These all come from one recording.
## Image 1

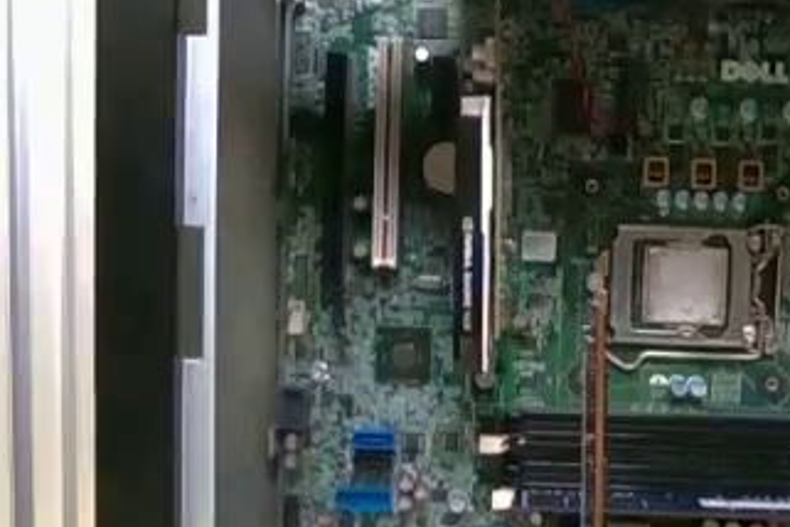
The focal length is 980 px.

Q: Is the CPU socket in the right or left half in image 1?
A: Right
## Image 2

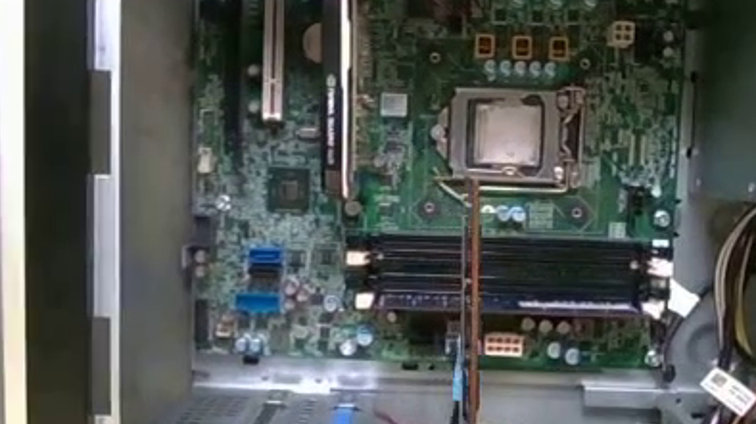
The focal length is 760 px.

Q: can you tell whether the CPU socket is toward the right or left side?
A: Right
